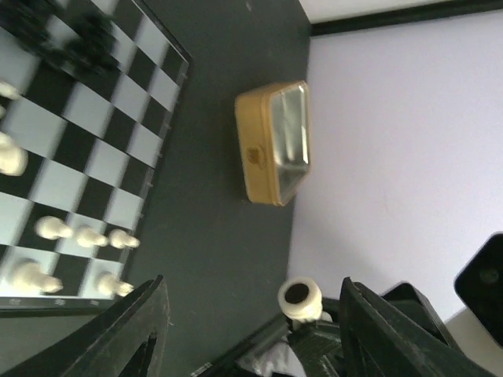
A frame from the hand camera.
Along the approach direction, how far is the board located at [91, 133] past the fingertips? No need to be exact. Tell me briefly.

Roughly 168 mm ahead of the tips.

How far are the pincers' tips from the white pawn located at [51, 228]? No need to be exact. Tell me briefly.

My estimate: 187 mm.

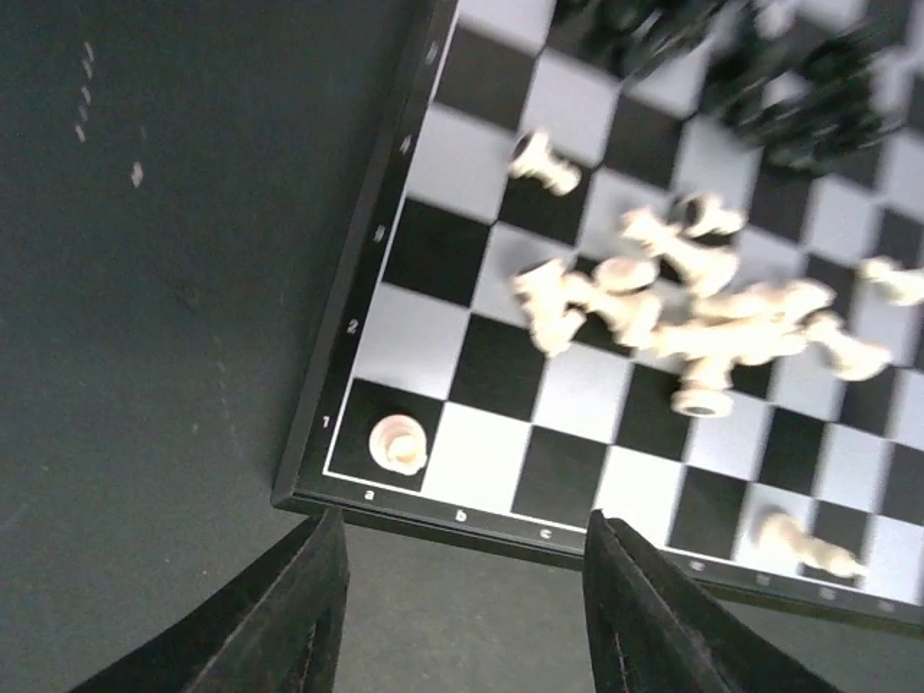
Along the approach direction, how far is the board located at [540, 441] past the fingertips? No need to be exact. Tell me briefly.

Roughly 93 mm ahead of the tips.

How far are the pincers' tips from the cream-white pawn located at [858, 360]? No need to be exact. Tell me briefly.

My estimate: 194 mm.

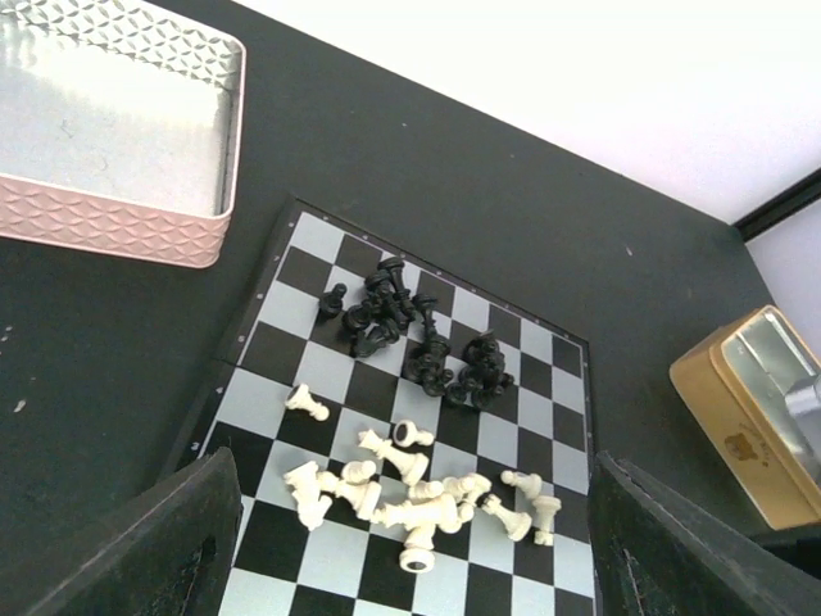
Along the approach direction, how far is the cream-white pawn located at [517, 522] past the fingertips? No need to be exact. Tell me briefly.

Roughly 142 mm ahead of the tips.

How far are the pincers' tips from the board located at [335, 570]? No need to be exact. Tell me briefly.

My estimate: 185 mm.

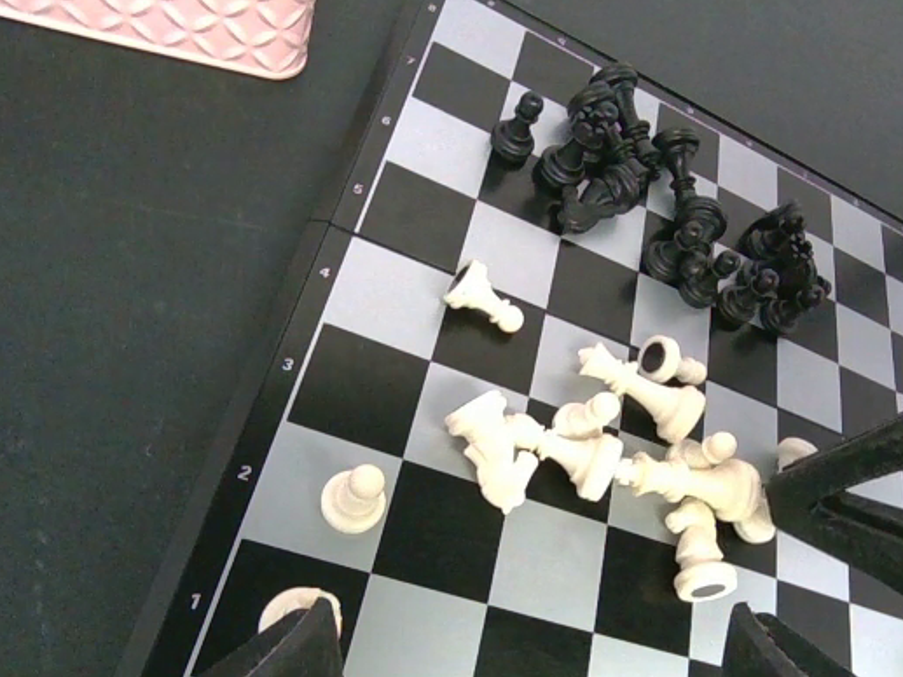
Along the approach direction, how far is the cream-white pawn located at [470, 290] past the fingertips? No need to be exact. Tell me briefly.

Roughly 125 mm ahead of the tips.

